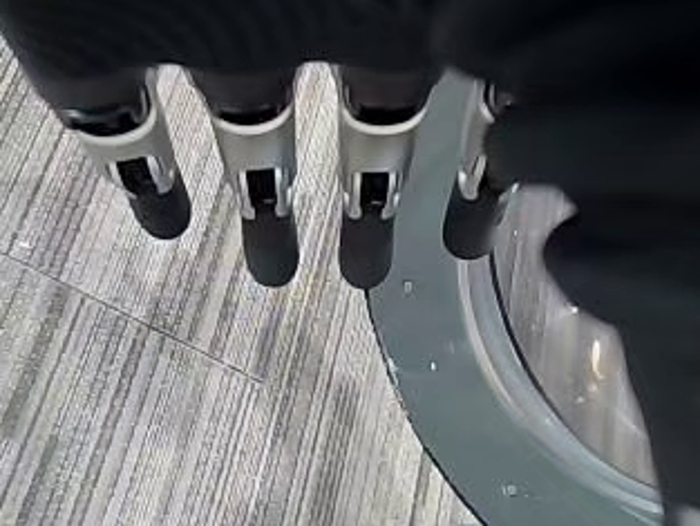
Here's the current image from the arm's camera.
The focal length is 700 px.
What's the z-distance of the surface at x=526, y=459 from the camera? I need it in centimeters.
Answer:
The z-distance from the camera to the surface at x=526, y=459 is 37.4 centimeters.
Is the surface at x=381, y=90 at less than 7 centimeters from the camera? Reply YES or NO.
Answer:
NO
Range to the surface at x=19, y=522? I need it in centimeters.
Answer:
The surface at x=19, y=522 is at a depth of 44.5 centimeters.
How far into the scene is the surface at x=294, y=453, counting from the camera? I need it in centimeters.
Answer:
The surface at x=294, y=453 has a depth from the camera of 60.6 centimeters.
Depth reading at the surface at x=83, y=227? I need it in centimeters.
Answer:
The surface at x=83, y=227 has a depth from the camera of 54.7 centimeters.
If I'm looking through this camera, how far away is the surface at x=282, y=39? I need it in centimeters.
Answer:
The surface at x=282, y=39 appears at a camera distance of 7.5 centimeters.
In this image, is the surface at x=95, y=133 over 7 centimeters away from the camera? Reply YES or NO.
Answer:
YES
